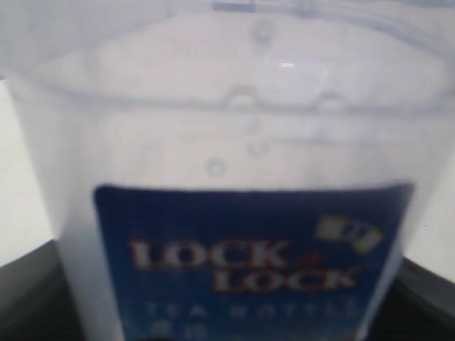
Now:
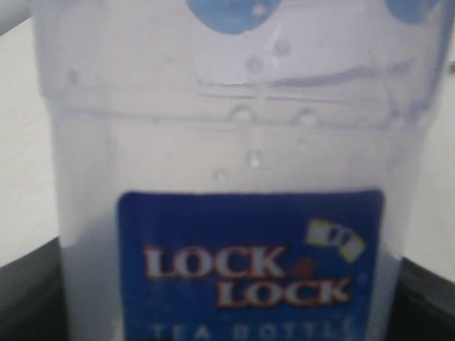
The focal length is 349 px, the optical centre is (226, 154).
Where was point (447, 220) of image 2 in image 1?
out of view
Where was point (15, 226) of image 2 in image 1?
[32, 228]
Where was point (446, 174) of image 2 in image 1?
out of view
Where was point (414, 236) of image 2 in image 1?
out of view
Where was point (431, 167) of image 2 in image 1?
out of view
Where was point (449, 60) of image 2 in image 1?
out of view
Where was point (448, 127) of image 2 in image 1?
out of view
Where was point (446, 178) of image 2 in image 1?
out of view
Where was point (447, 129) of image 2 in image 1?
out of view
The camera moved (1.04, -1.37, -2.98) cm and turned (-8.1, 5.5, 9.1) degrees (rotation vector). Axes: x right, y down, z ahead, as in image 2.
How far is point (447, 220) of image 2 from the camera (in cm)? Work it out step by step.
Same point in image 1: out of view, so can't triangulate
Depth ≈ 20.3 cm
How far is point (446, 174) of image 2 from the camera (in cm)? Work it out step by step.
Same point in image 1: out of view, so can't triangulate
Depth ≈ 23.0 cm
